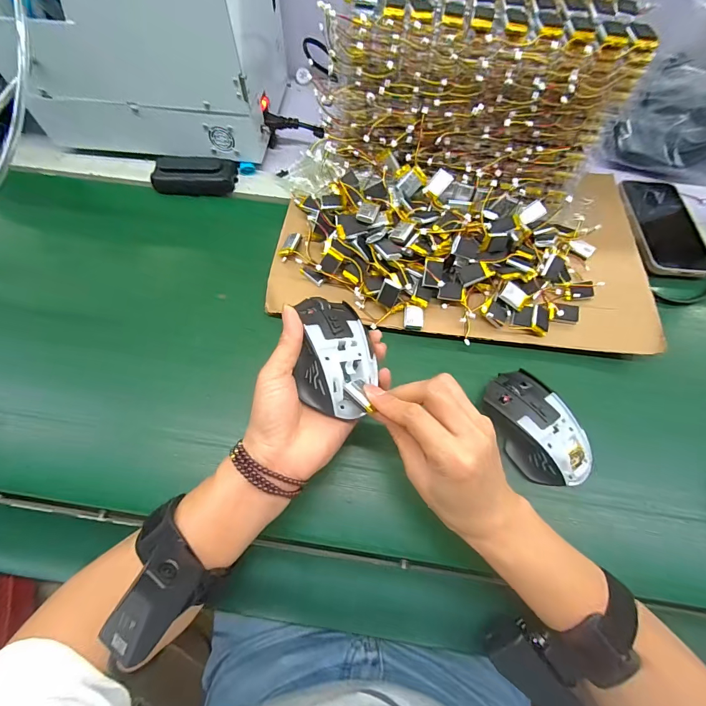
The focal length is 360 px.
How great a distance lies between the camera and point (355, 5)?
0.341m

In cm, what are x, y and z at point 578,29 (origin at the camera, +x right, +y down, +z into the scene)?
(20.7, -29.6, 32.6)

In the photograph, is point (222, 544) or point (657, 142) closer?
point (222, 544)

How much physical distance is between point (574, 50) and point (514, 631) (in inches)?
19.28

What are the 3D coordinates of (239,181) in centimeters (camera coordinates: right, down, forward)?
(-15.9, -24.1, 50.0)

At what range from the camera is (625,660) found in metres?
0.223

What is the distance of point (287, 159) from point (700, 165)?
57.6 centimetres

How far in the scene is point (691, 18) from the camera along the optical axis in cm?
44.7

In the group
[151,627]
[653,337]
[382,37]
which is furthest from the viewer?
[653,337]

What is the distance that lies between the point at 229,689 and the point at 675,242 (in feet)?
3.102

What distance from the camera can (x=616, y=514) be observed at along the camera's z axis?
1.078 feet

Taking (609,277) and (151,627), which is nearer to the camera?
(151,627)

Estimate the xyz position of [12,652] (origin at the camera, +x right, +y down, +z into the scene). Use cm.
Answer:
(-21.6, 18.9, 22.6)

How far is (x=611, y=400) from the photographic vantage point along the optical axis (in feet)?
1.702

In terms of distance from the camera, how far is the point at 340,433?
0.287 m

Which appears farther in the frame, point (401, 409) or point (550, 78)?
point (550, 78)

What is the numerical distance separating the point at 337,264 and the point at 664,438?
0.465 m

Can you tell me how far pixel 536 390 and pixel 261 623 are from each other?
0.413 m

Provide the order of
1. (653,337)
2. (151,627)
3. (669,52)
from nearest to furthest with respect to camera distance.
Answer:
(151,627)
(653,337)
(669,52)

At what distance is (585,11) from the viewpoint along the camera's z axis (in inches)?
13.47

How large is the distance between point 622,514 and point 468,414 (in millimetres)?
222

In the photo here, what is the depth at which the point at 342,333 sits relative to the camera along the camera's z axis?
29.3 centimetres

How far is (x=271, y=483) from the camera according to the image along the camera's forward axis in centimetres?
25.7
